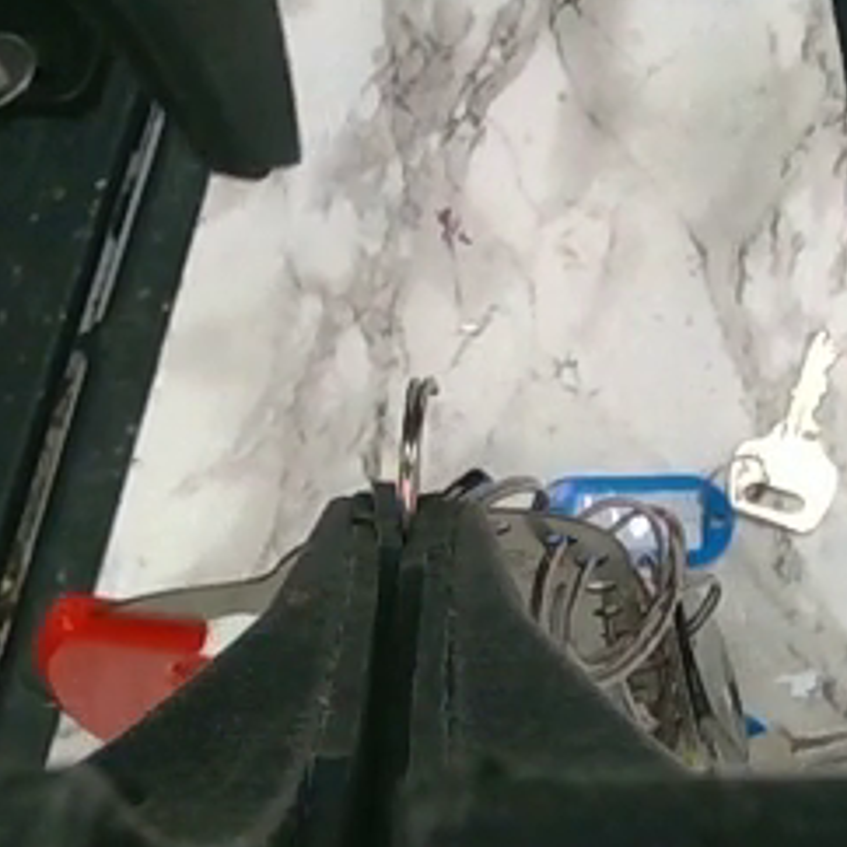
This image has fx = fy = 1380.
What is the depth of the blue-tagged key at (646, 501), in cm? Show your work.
Physical size ≈ 3.7 cm
Edge pixels: (584, 476), (730, 535)
Size in the image = √((730 - 584)² + (535 - 476)²) = 157 px
Distance = focal length · physical size / size in the image = 1380 · 3.7 / 157 = 32.5 cm
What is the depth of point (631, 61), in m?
0.395
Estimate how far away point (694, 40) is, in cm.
39.4
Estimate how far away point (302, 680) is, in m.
0.093
